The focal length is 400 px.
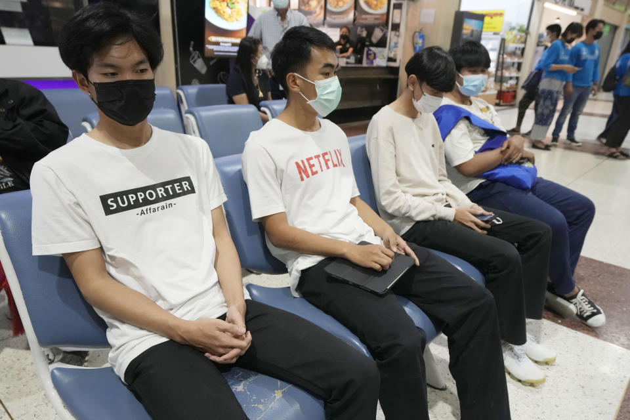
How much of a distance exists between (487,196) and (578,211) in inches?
19.4

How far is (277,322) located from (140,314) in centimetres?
34

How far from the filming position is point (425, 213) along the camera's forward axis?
167cm

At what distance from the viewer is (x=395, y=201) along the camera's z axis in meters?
1.64

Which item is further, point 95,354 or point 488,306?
point 95,354

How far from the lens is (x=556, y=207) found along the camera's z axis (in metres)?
2.15

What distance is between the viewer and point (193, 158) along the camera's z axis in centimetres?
116

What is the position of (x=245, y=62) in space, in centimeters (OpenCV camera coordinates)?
(-60, -127, 344)

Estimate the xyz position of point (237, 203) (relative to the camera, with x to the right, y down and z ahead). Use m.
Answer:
(-0.26, -0.02, 1.36)

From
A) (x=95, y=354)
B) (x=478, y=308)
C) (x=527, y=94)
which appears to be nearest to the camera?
(x=478, y=308)

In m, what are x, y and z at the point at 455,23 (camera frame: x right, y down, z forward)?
(2.67, -3.54, 7.59)

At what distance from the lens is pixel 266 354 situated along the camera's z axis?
1.00 meters

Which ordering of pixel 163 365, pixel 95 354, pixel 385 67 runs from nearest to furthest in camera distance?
pixel 163 365 → pixel 95 354 → pixel 385 67

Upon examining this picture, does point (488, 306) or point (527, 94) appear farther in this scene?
point (527, 94)

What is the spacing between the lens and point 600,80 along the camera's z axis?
15.9 m

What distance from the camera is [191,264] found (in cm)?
107

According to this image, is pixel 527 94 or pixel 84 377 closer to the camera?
pixel 84 377

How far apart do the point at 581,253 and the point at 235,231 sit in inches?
101

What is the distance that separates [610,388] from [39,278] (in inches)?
81.7

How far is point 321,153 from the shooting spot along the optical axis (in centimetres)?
142

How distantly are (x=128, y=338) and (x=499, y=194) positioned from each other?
1828mm

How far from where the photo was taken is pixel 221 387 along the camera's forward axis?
34.7 inches

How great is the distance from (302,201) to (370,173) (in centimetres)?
53
